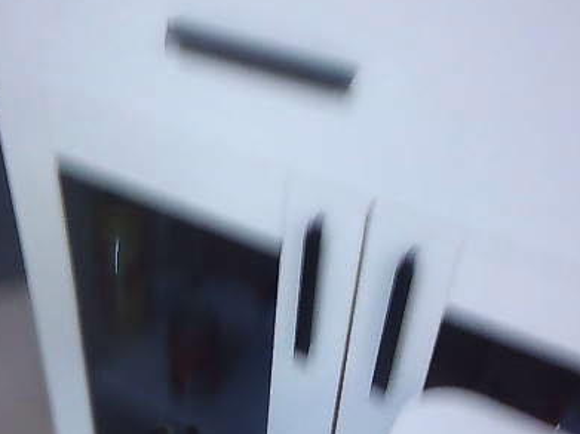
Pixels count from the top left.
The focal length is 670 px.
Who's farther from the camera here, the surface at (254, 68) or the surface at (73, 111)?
surface at (73, 111)

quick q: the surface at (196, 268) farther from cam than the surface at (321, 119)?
yes

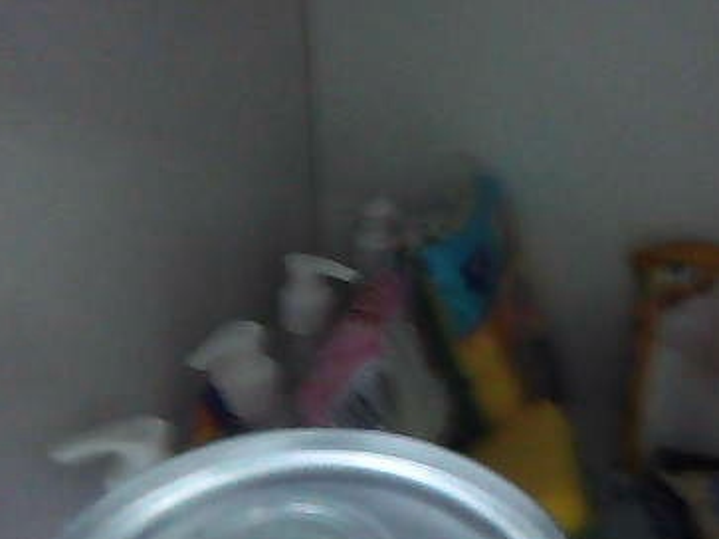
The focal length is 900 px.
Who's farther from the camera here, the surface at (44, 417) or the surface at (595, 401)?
surface at (595, 401)

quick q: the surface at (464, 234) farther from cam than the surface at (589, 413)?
no

